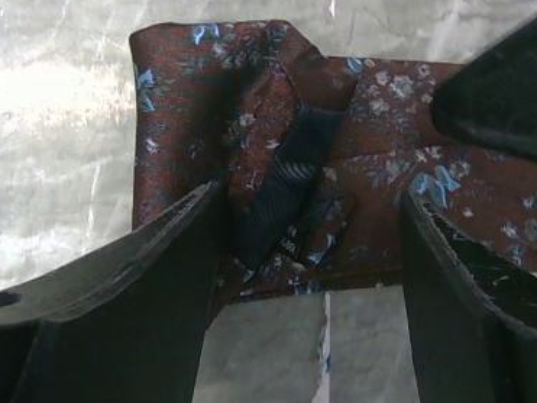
TCP advance needed to reach the fabric at (319, 139):
1.8 centimeters
